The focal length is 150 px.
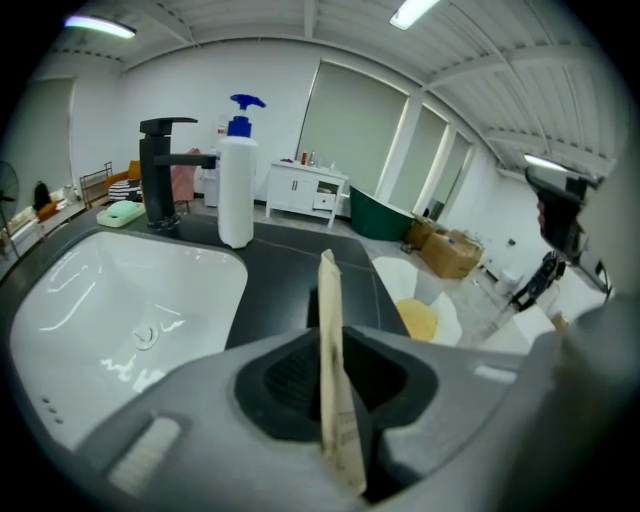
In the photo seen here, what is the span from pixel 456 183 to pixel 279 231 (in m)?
4.085

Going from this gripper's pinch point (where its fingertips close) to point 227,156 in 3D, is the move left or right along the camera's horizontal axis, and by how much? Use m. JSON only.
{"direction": "left", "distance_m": 0.110}

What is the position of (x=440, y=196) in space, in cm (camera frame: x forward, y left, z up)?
(280.1, -252.0, 129.2)

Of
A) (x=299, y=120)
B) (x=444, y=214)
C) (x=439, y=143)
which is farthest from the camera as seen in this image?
(x=444, y=214)

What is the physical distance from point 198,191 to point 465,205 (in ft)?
18.177

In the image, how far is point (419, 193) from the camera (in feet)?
8.802

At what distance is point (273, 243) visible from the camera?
0.218m

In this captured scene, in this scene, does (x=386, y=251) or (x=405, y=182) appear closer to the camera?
(x=386, y=251)

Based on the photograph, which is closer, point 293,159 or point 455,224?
point 293,159

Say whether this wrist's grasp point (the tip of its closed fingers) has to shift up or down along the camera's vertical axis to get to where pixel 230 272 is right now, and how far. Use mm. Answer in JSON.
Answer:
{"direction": "up", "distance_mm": 31}

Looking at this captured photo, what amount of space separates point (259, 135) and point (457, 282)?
3.755 metres

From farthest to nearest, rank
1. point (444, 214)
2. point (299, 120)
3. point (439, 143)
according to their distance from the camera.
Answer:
point (444, 214), point (439, 143), point (299, 120)

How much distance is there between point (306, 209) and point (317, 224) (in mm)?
286

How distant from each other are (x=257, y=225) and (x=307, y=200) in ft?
6.035

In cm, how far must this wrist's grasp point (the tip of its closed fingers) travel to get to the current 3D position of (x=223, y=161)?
18.9

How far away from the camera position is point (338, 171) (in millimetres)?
2228

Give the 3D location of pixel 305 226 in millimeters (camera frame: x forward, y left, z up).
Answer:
(2050, 303, 383)

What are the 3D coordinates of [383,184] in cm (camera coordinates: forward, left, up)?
(243.3, -98.1, 122.7)

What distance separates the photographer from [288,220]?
207.5cm

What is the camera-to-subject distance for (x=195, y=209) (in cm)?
170.3

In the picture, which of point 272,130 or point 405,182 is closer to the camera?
point 272,130

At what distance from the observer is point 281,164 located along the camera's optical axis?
5.346 feet

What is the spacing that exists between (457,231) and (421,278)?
1679 millimetres

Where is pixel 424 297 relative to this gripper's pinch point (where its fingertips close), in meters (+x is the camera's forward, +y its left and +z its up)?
(0.971, -0.777, -0.299)

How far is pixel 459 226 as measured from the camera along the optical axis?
310.4 centimetres

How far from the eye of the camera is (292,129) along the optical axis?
1827 mm

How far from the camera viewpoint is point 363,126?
1.939m
